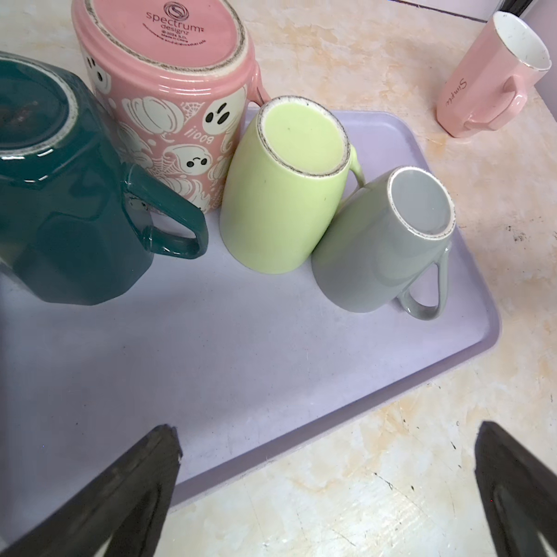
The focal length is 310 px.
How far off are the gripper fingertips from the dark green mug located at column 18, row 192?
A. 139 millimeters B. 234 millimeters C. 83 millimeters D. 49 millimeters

A

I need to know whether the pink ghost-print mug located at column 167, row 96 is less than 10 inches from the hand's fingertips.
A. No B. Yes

B

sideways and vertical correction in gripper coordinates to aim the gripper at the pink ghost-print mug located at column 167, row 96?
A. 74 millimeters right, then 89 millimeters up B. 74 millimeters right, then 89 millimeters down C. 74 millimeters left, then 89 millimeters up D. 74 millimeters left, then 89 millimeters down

C

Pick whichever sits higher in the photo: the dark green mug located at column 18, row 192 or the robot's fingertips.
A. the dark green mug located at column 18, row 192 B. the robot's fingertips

A

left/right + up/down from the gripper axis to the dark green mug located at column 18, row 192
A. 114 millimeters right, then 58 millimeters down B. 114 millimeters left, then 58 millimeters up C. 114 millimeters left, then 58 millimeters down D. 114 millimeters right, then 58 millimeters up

B

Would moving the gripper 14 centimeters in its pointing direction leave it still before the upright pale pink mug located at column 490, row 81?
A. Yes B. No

A

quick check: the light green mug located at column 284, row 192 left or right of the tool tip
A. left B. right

A

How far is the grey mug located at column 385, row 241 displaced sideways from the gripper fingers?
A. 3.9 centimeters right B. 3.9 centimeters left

A

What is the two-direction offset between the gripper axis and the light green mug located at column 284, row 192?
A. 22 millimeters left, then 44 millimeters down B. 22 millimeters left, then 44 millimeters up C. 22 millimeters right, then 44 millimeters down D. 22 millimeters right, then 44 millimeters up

B

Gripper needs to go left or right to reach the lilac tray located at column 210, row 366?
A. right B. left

B

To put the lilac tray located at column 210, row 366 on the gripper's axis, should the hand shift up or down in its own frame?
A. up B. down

B

